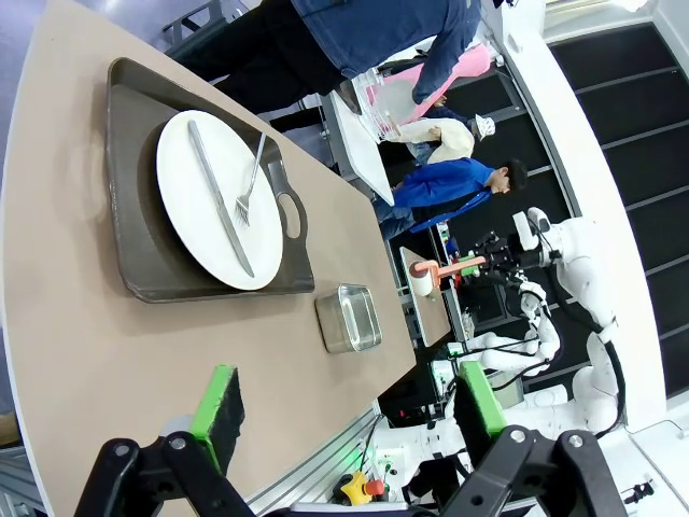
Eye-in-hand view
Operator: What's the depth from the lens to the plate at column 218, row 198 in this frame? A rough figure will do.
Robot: It's 48 centimetres away.
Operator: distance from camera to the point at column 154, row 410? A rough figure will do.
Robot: The camera is 32 centimetres from the point at column 154, row 410.
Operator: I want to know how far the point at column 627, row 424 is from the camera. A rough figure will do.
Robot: 363 centimetres or so.
